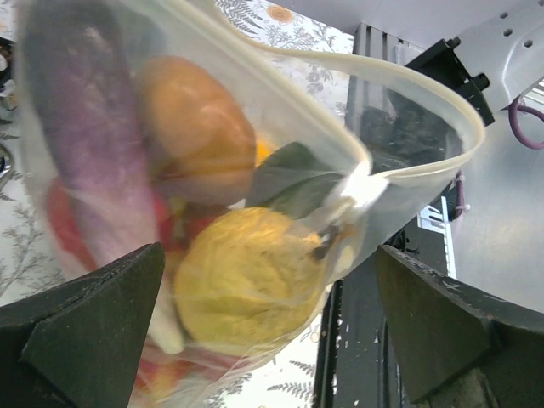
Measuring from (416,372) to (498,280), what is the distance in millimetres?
358

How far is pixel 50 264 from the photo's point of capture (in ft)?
0.921

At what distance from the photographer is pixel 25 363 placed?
0.068 m

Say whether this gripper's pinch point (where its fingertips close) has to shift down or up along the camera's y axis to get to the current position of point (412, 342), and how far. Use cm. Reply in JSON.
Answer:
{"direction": "down", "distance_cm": 2.3}

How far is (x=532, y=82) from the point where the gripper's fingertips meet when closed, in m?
0.284

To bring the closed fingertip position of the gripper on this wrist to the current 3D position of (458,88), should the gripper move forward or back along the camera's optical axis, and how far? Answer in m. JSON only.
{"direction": "forward", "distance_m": 0.151}

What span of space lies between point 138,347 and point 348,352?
229 millimetres

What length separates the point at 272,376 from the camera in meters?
0.284

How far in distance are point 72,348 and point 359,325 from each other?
282 millimetres

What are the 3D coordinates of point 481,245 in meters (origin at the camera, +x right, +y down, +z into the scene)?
(0.243, 0.048, 0.420)

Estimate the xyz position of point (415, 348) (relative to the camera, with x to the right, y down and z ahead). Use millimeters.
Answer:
(43, 44, 110)

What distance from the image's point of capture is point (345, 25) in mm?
617

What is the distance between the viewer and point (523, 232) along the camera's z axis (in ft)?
1.483

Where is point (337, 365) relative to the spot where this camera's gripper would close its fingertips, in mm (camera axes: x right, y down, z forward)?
(56, 115, 152)

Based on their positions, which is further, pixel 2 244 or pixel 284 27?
pixel 284 27

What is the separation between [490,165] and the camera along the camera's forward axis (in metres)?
0.504

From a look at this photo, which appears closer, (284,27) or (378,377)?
(378,377)

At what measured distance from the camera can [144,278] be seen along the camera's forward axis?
13.0 centimetres

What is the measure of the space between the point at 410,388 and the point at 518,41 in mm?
293

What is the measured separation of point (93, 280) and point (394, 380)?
0.946ft

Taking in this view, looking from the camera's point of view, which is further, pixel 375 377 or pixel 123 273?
pixel 375 377

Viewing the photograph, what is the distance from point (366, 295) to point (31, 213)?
0.300 meters

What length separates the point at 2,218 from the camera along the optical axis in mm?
288

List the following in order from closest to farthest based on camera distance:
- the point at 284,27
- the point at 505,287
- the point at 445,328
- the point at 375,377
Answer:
the point at 445,328
the point at 375,377
the point at 505,287
the point at 284,27

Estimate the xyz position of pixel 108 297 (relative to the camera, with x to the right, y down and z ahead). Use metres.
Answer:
(-0.046, 0.026, 0.102)

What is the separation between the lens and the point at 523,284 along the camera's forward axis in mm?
407

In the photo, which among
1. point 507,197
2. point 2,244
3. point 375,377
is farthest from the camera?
point 507,197
